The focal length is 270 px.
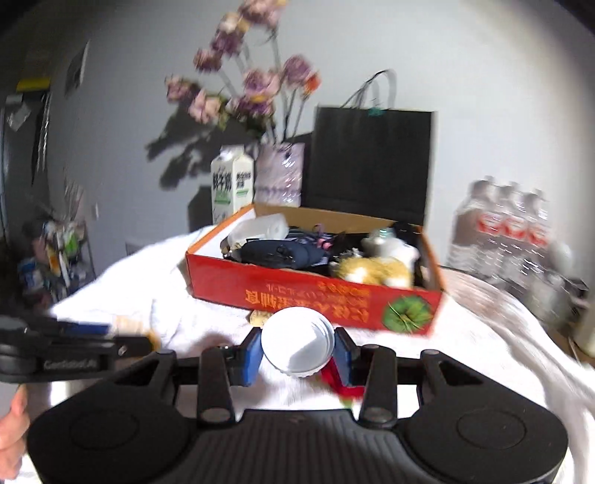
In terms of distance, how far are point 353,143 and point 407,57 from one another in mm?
274

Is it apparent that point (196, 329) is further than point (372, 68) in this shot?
No

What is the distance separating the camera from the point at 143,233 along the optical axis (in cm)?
108.8

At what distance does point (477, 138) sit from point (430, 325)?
0.452 meters

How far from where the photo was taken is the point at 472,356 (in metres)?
0.262

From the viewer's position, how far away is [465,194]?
0.523m

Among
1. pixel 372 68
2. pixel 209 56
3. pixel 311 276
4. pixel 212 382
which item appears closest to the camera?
pixel 212 382

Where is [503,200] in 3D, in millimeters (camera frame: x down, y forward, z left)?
(-150, 472, -452)

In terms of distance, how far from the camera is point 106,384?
2.32 inches

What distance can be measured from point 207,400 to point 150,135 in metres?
1.143

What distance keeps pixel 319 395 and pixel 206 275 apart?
21.9cm

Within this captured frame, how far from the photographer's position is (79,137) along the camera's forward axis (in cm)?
117.7

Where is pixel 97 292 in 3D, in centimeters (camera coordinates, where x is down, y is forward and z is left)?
(3.8, 35.3, 31.5)

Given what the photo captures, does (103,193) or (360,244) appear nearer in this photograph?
(360,244)

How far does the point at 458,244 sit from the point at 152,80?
120.1cm

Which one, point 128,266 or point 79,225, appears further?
point 79,225

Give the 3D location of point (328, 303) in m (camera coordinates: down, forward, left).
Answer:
(0.041, 0.324, -0.036)

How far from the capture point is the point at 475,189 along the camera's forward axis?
19.95 inches

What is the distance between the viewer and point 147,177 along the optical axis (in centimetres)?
96.6

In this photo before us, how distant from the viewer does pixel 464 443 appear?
0.041m

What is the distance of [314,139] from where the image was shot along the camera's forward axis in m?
0.534

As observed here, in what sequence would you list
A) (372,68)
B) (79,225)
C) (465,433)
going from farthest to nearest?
(79,225), (372,68), (465,433)

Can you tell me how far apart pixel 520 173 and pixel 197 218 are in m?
0.963
